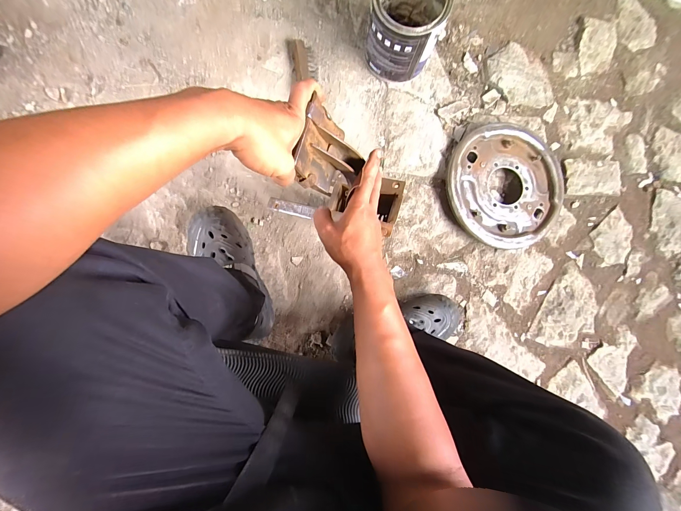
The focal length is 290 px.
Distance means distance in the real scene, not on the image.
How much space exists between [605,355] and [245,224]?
3.110ft

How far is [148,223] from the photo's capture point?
1.972 ft

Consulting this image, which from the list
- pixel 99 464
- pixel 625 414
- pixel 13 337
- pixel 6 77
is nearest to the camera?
pixel 13 337

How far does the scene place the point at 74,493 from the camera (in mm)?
205

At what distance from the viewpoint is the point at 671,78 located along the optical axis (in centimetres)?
82.5

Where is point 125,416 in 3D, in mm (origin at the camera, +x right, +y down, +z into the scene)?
(-150, 112, 204)

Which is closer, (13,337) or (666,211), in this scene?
(13,337)

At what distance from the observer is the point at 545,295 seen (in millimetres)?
736

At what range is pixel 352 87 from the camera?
0.68 metres

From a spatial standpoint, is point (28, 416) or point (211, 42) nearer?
point (28, 416)

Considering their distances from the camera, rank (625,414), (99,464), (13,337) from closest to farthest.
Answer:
1. (13,337)
2. (99,464)
3. (625,414)

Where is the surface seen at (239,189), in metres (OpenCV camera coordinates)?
(-0.219, -0.143, 0.637)

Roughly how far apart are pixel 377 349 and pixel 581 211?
2.517ft

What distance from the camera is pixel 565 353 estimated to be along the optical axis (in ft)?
2.40

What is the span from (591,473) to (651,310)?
80.6 cm

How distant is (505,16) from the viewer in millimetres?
759

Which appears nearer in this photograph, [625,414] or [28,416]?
[28,416]

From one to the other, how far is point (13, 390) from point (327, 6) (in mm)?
826

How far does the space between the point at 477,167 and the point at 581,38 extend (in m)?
0.48

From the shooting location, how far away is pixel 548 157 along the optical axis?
28.19 inches

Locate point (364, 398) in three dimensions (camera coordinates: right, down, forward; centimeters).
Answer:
(2.5, 15.4, 31.5)

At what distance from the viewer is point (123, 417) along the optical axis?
8.01 inches

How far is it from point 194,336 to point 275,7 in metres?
0.74
